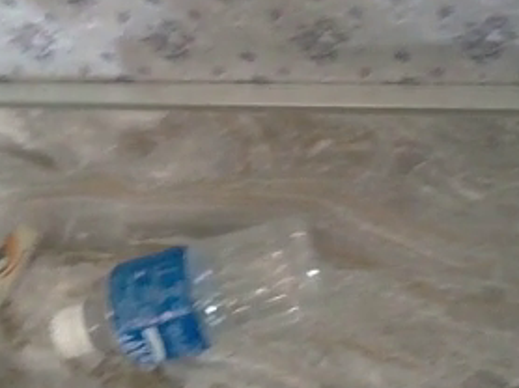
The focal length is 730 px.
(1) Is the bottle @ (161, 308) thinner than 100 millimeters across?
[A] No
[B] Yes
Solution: [B]
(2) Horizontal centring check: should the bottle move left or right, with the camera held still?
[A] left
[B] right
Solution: [B]
